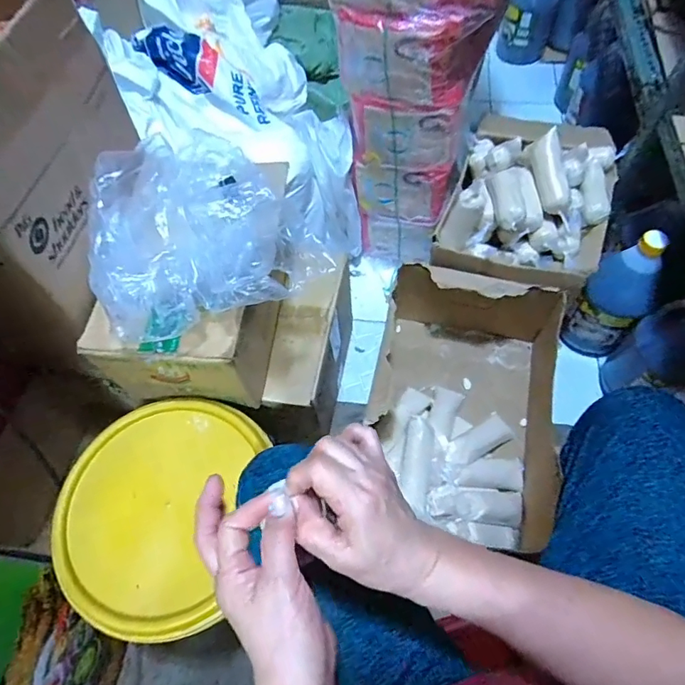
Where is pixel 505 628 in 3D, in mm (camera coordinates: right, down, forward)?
(107, 188, 309)

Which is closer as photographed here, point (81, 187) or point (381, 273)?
point (81, 187)

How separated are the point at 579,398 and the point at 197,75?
3.315ft

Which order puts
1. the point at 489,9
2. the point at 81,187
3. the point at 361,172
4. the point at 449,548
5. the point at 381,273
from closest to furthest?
the point at 449,548
the point at 81,187
the point at 489,9
the point at 361,172
the point at 381,273

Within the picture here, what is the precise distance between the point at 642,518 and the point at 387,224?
739mm

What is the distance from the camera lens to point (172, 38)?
0.872 meters

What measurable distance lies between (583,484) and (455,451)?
32.1cm

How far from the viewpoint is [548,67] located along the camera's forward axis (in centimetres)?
152.4

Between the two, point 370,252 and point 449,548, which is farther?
point 370,252

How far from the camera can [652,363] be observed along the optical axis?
32.82 inches

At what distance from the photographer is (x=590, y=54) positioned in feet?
3.987

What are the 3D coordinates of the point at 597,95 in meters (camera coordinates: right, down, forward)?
(0.628, -0.609, 1.160)

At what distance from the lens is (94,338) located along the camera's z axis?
0.583m

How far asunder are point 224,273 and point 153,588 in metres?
0.391

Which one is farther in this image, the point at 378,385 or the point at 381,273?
the point at 381,273

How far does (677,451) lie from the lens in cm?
46.6

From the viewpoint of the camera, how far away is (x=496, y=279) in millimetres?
840

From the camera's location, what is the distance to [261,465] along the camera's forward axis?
506mm

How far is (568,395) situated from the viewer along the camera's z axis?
40.67 inches

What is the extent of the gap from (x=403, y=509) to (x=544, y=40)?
167.8 cm

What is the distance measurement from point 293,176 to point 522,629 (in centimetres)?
78.1

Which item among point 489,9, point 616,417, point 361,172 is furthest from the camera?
point 361,172

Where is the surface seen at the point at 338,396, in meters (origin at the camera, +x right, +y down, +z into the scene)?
(-0.008, 0.110, 0.963)
